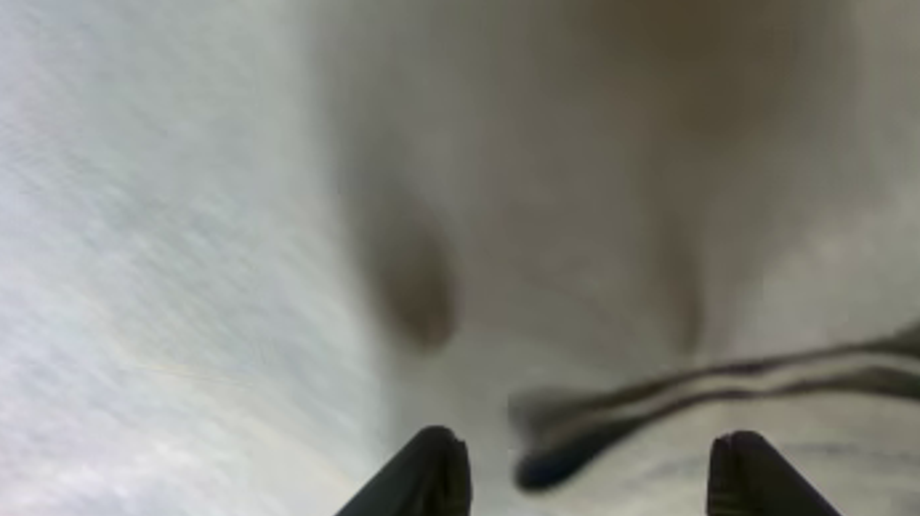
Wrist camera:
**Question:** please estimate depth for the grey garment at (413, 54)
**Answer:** About 8.9 centimetres

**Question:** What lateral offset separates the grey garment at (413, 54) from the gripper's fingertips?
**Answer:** 1.8 centimetres left

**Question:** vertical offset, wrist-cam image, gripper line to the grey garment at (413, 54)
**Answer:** 4.4 centimetres up

